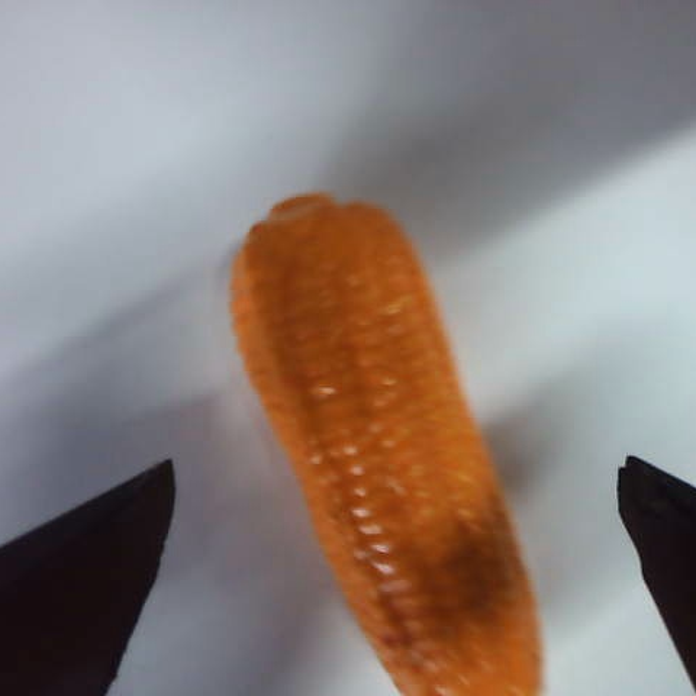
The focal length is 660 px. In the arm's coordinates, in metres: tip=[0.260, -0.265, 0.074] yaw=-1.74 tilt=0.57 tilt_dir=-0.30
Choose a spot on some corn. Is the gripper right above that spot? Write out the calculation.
Corn: at (345, 351)
Where the gripper would land: (399, 482)
Error right in the image ≈ -0.011 m
Error up in the image ≈ 0.027 m
Image right, in the arm's axes = (cos(yaw), sin(yaw)) = (cos(-1.74), sin(-1.74)) = (-0.168, -0.986)
Image up, in the arm's axes = (-sin(yaw), cos(yaw)) = (0.986, -0.168)
Move = error right * image right + error up * image up = -0.011 * (-0.168, -0.986) + 0.027 * (0.986, -0.168) = (0.028, 0.006) m
Goal = tip + move = (0.260, -0.265) + (0.028, 0.006) = (0.288, -0.259) m
Distance to move = sqrt(0.028^2 + 0.006^2) = 0.029 m
Lined up (within 0.02 m)? 0.029 >= 0.02, so no
